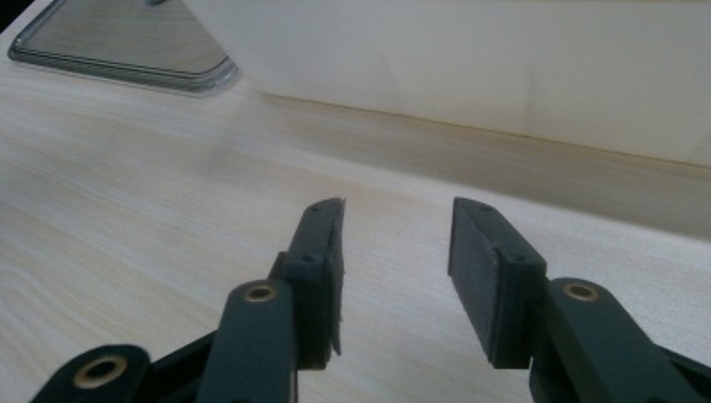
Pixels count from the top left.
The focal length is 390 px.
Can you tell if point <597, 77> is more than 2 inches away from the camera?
yes
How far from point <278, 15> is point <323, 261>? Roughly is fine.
The distance is about 5 inches.
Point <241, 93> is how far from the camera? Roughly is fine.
I'd say 10 inches.
